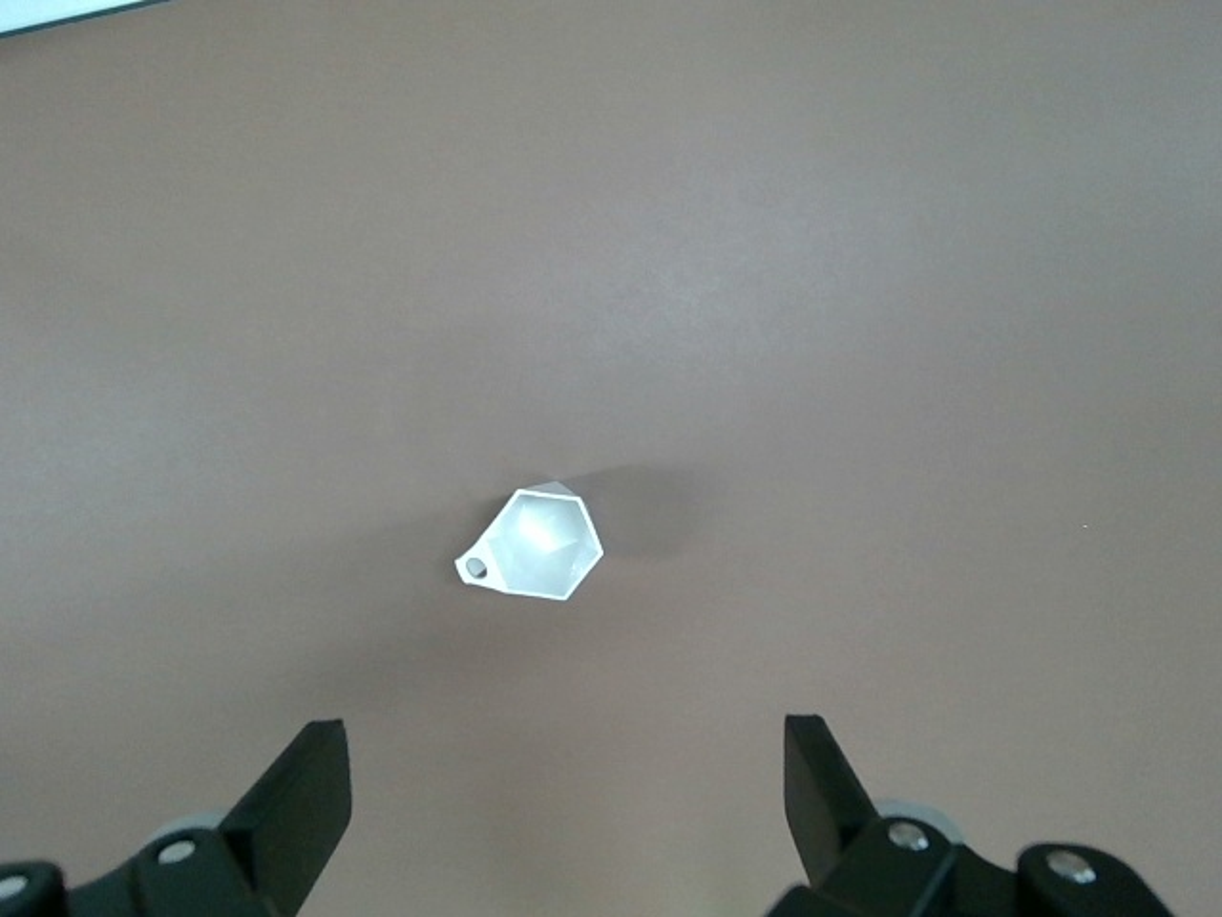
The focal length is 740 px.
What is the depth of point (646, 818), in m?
0.662
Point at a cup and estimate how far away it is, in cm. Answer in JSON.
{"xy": [543, 543], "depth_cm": 61.0}
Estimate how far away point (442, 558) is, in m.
0.636
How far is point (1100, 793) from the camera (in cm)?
66.0
